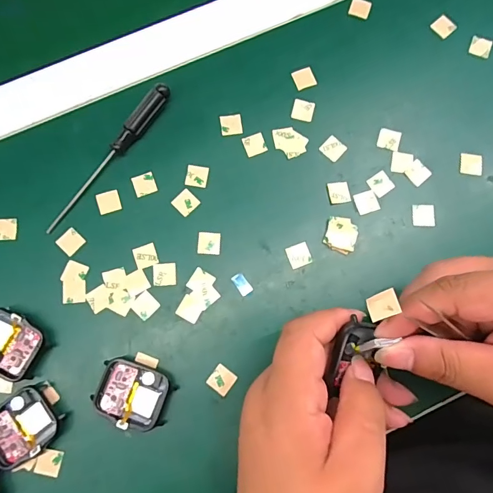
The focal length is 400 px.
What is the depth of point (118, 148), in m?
0.282
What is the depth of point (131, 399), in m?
0.254
